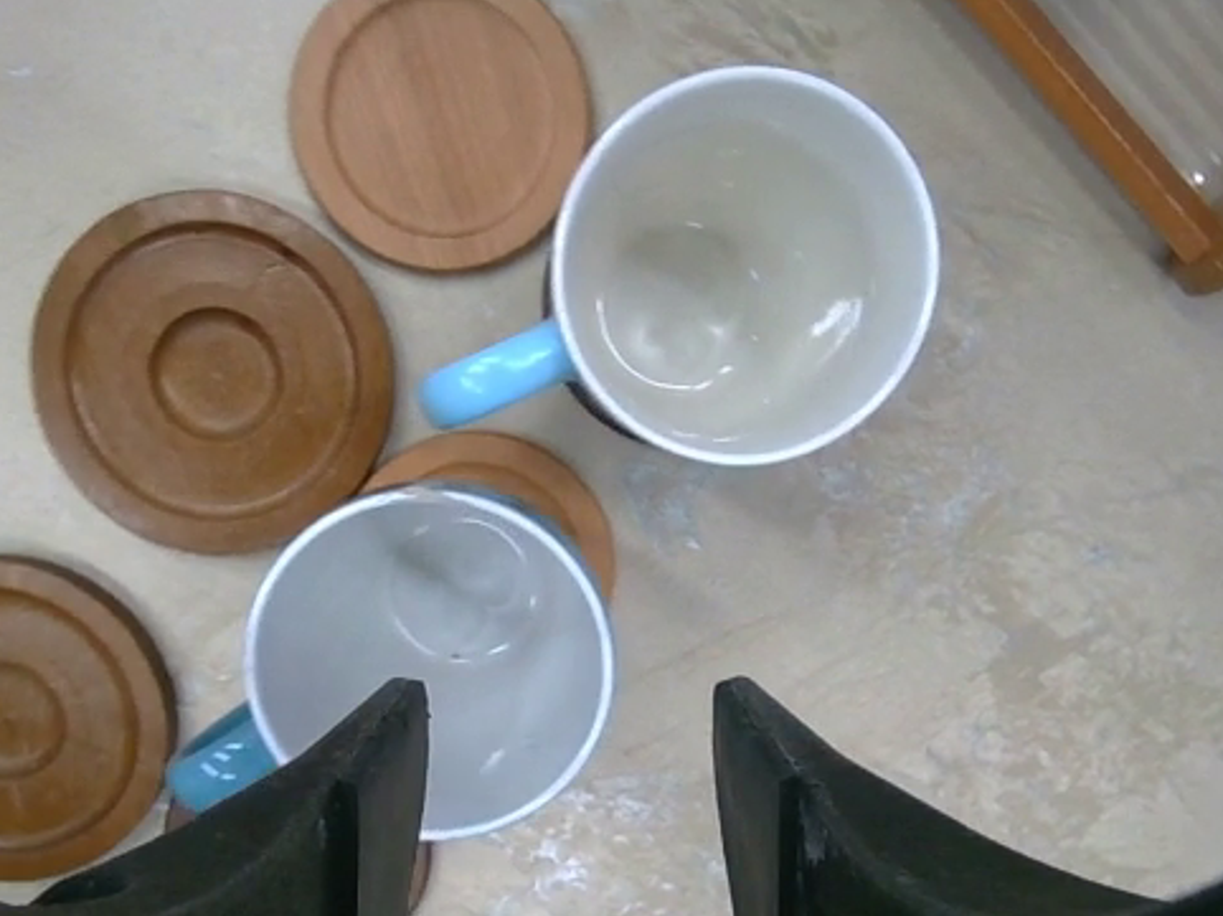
Can the hand, opened 30 centimetres, get around the grooved mid-brown coaster near (214, 346)? (yes/no) Yes.
What distance separates the grooved mid-brown coaster near (214, 346) from the camera? (Unit: cm) Roughly 30.6 centimetres.
